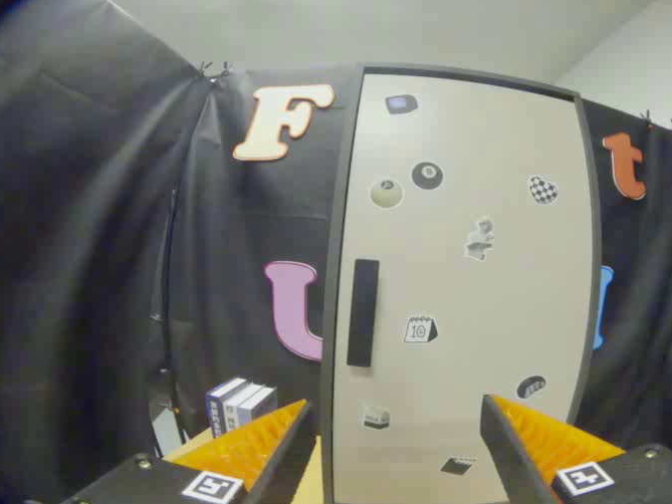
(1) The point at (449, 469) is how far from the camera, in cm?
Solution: 36.1 cm
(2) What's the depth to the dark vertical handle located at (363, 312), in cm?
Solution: 39.1 cm
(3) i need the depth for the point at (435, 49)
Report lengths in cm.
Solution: 149.1 cm
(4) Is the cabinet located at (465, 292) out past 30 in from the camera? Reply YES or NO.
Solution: NO
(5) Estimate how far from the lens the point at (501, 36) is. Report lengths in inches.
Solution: 48.7 in
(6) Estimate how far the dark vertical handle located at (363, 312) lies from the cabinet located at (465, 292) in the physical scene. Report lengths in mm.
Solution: 131 mm
